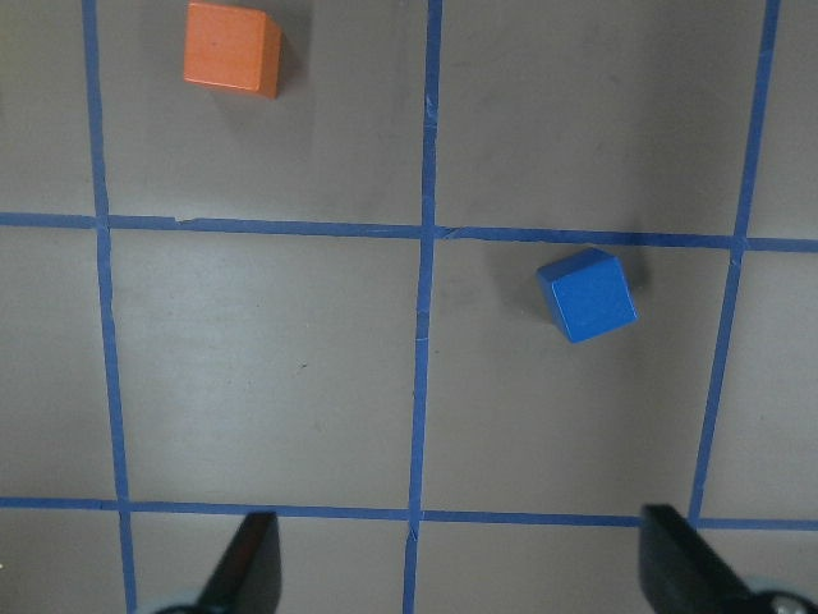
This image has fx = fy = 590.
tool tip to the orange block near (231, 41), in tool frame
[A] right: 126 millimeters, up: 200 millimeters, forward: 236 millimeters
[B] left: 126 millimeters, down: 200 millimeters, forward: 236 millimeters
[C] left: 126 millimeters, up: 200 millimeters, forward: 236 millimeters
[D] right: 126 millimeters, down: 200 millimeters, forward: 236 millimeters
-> C
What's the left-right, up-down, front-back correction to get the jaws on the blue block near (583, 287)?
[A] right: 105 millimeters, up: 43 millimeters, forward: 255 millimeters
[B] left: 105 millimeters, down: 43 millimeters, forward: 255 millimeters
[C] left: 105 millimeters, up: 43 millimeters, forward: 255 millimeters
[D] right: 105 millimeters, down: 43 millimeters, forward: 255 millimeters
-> A
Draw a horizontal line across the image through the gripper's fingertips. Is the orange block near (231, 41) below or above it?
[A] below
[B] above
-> B
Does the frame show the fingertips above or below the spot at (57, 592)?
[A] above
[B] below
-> A
